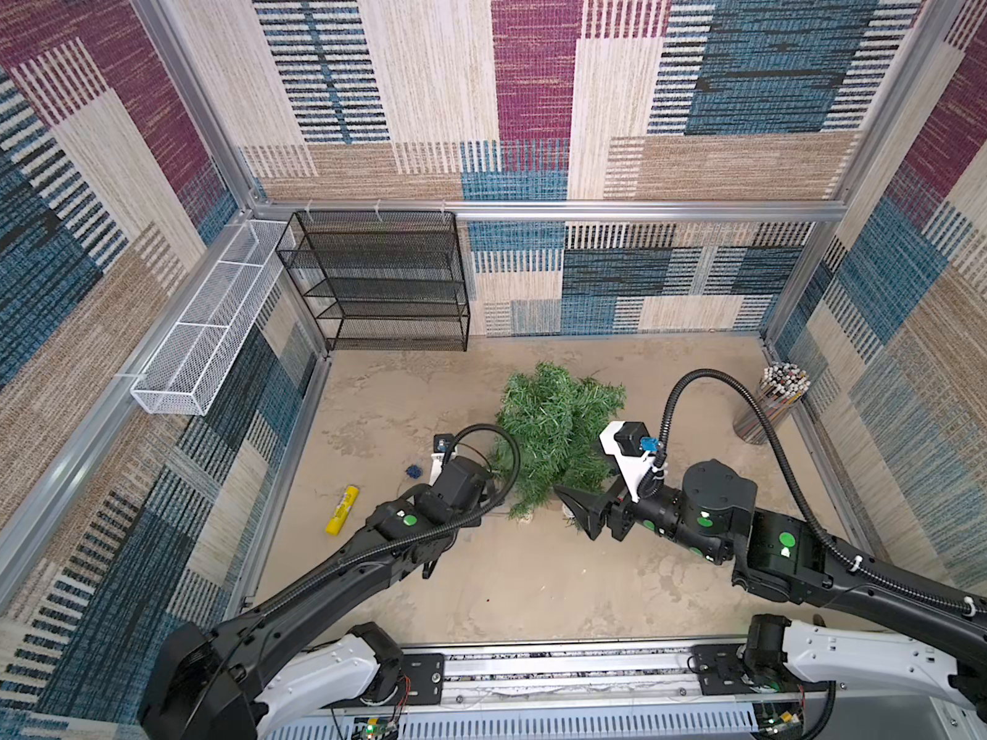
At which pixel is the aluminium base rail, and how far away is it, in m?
(479, 694), 0.739 m
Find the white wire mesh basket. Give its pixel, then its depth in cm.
(182, 378), 70.9 cm
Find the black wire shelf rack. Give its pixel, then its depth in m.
(369, 280), 1.131 m
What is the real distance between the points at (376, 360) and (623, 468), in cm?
84.9
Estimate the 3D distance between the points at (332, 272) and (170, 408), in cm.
52.4
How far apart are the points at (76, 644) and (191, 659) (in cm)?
33.6
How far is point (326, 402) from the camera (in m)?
1.12
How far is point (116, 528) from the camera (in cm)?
64.6
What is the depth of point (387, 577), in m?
0.52
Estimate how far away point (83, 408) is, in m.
0.60
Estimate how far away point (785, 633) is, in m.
0.65
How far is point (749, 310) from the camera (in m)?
1.22
